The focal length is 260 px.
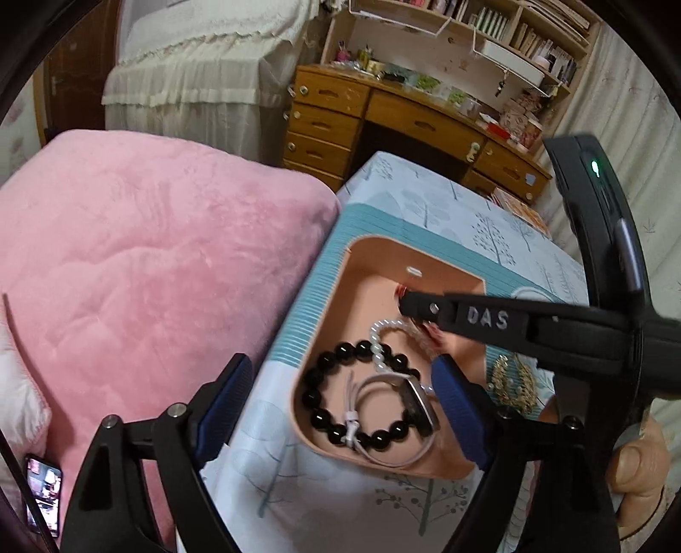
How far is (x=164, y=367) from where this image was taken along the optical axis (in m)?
0.273

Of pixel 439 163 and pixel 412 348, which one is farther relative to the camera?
pixel 439 163

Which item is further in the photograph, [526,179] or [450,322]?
[526,179]

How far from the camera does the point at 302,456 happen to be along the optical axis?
0.497 feet

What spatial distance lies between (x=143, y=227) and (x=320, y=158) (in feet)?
3.084

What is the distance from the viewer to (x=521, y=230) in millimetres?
428

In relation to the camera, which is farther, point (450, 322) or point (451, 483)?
point (451, 483)

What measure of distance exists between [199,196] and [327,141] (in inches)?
31.31

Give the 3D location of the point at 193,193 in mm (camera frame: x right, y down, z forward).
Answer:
(-306, -200, 464)

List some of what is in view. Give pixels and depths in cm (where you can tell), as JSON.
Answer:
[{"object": "pearl bracelet", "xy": [374, 331]}, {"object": "watch", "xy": [420, 407], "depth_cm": 16.4}, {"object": "black bead bracelet", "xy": [323, 395]}, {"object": "pink jewelry box", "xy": [340, 306], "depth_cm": 22.5}]

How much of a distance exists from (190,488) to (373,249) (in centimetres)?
21.9

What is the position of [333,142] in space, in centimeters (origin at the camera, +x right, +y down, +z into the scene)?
(-2.6, -65.9, 104.8)

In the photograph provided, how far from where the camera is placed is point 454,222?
1.202ft

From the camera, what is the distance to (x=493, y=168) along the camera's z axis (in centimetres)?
87.3

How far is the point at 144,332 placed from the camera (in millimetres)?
288

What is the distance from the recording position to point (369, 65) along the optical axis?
3.235 feet

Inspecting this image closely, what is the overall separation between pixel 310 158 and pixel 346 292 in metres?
1.111

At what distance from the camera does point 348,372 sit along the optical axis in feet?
0.640
